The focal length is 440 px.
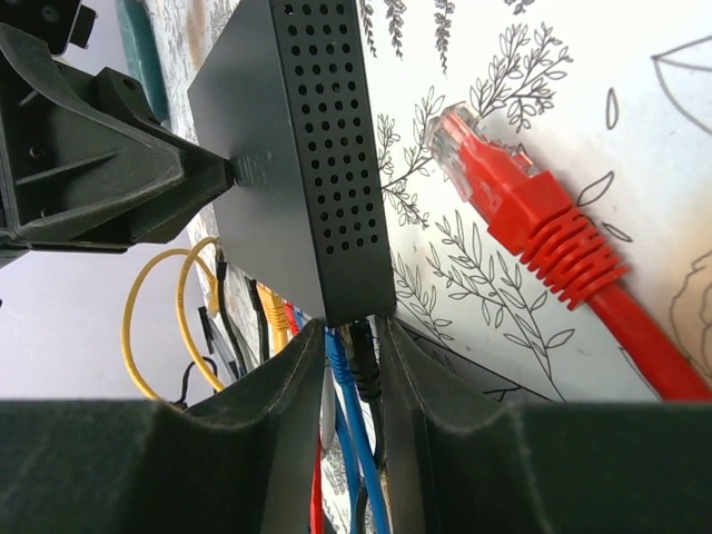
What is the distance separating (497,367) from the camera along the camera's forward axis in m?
0.107

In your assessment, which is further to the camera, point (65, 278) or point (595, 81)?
point (65, 278)

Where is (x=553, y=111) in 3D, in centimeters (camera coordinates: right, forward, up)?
(3.5, 7.6, 2.8)

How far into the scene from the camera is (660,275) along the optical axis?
67mm

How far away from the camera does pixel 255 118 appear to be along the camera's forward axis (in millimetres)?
145

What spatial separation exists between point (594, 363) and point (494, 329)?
0.026 m

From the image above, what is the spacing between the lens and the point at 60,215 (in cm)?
18.5

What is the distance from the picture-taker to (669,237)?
0.212ft

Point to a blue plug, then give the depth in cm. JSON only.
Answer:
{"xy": [336, 368], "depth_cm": 16.6}

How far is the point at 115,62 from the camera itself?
63.9 cm

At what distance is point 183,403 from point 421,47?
538mm

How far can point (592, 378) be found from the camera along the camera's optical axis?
8.3 cm

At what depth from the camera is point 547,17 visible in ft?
0.239

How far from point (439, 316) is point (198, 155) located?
5.39 inches

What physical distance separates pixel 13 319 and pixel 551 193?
0.816 metres

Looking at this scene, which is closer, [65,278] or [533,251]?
[533,251]

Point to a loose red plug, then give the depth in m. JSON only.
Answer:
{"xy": [523, 213], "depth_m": 0.073}

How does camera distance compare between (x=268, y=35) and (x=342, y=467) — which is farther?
(x=342, y=467)

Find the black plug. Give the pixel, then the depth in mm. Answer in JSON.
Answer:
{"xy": [366, 368], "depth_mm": 153}

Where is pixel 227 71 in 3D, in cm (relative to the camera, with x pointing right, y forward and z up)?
(-4.8, 16.0, 7.4)
